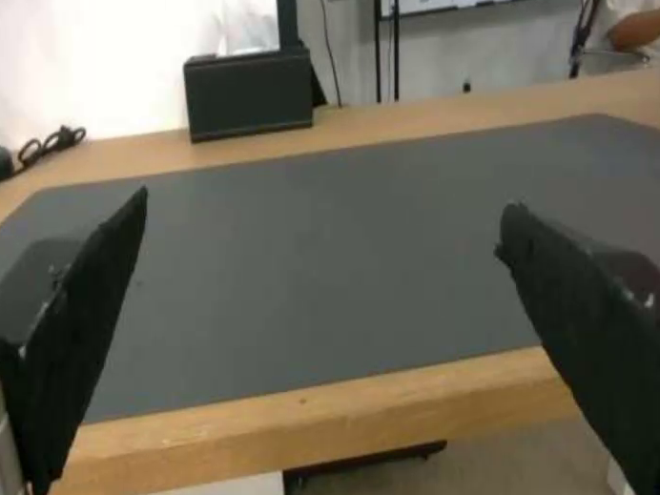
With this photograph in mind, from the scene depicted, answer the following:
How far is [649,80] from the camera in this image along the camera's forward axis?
2.859 ft

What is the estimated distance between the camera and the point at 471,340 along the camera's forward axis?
0.991 ft

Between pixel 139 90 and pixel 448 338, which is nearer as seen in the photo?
pixel 448 338

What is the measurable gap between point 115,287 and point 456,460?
132.8 cm

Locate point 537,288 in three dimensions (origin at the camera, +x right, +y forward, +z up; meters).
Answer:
(0.052, 0.122, -0.008)

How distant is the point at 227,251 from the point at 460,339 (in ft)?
0.666

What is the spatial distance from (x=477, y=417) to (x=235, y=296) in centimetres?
17.7

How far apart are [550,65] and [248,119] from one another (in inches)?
125.67

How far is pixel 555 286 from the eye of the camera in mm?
115

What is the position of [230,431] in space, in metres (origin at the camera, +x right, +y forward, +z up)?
(-0.057, 0.262, -0.078)

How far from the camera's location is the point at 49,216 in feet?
1.611

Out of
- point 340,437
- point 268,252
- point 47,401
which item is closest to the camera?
point 47,401

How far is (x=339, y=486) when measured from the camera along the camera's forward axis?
1245 millimetres

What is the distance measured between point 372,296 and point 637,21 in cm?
199.9

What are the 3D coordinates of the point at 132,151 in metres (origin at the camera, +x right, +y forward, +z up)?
(-0.322, 0.723, 0.118)

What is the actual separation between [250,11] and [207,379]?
590 millimetres

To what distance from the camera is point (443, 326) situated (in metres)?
0.313

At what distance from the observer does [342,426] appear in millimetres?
273

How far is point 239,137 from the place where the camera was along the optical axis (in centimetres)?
73.8

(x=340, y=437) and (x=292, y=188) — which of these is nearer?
(x=340, y=437)

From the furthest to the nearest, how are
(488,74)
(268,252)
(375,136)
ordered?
(488,74), (375,136), (268,252)

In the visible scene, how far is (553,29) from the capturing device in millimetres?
3266

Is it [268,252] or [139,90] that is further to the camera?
[139,90]
